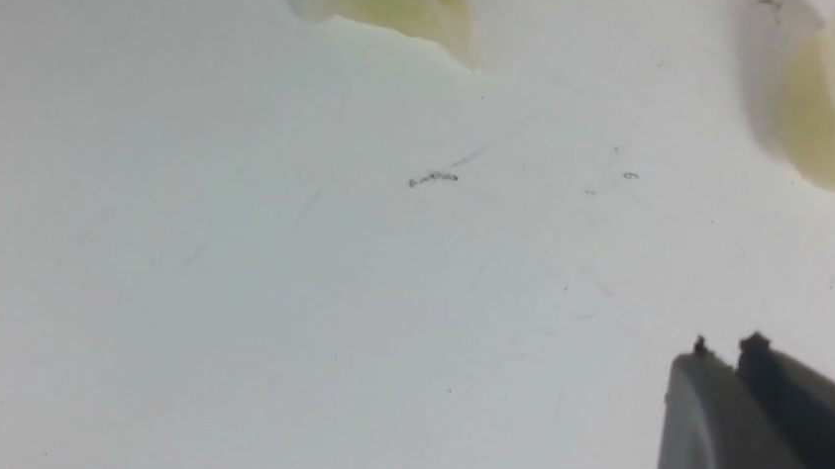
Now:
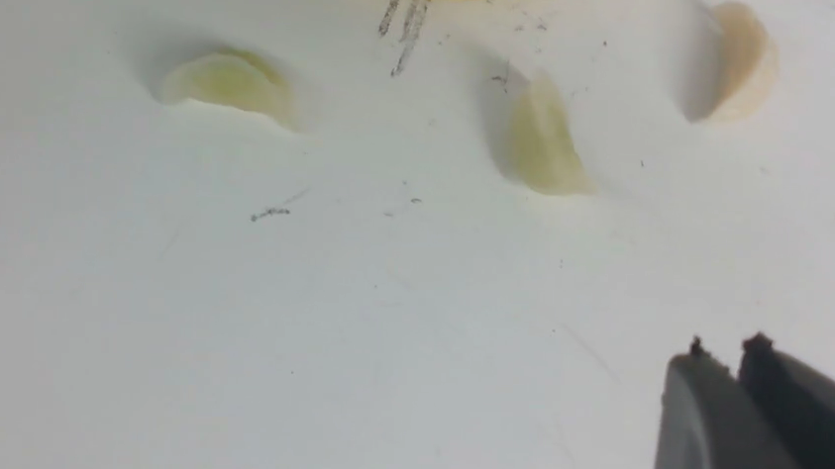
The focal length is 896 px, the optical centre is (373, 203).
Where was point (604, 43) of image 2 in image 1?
out of view
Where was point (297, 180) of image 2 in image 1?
[471, 136]
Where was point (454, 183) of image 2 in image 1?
[688, 155]
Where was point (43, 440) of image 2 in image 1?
[149, 441]
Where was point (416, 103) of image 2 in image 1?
[644, 34]
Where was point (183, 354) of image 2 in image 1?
[316, 354]
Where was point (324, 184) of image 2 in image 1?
[507, 144]
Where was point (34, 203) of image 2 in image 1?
[143, 144]
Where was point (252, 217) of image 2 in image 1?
[409, 182]
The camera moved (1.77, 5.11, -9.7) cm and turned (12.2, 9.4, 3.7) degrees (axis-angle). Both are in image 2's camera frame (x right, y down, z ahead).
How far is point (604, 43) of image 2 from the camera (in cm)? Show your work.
Match in image 1: out of view, so can't triangulate
Estimated depth ≈ 41.8 cm
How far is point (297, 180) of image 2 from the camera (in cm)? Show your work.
Match in image 1: (471, 136)
Lens distortion: small
With the camera's turn undone = (471, 136) rotated by (-12.2, -9.4, -3.7) degrees = (325, 326)
Shift in y = 326 − 180 = 146 px
Pixels from centre = 326 − 203 = 123 px
Depth = (focal length × move down − pixels from centre × move ahead) / shift = (896 × 5.11 − 123 × (-9.7)) / 146 = (4578.56 − (-1193.1)) / 146 = 5771.66 / 146 = 39.5 cm
